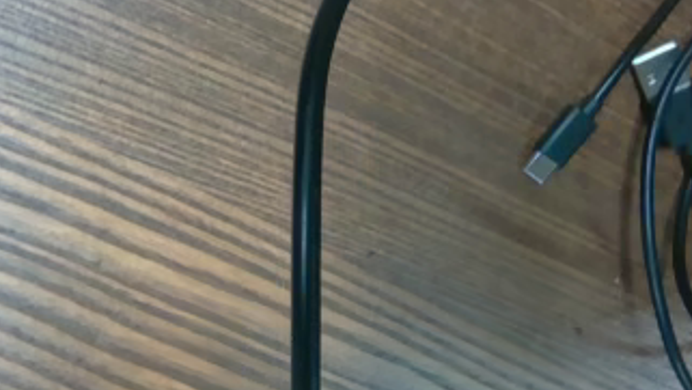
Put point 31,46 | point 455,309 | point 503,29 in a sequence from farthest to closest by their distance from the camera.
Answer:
point 455,309 → point 503,29 → point 31,46

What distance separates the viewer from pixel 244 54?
17.9cm

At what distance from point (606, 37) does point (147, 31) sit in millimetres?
125

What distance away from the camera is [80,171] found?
17.7 cm

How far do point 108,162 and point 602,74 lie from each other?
139 millimetres

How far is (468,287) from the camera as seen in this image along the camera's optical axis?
8.39 inches

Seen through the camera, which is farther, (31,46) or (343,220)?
(343,220)

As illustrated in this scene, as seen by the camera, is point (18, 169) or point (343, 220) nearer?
point (18, 169)

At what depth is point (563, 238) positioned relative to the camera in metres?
0.216

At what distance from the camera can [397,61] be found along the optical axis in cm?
18.9

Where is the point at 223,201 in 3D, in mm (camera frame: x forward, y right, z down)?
(188, -33, 2)

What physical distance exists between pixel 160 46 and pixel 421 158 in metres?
0.076

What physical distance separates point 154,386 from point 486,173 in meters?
0.114

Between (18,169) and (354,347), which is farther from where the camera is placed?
(354,347)

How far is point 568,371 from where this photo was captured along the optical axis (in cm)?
23.1

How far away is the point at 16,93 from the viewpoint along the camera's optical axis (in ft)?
0.551

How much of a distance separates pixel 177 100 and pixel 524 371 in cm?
13.8

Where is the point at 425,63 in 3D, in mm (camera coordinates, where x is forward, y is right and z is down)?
(191, 21, -35)

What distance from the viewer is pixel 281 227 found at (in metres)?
0.194

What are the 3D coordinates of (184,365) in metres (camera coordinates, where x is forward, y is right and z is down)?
(0.198, -0.047, 0.049)

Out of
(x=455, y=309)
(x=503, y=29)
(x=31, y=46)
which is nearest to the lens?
(x=31, y=46)

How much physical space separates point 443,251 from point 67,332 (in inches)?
4.30

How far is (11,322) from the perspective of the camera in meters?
0.183
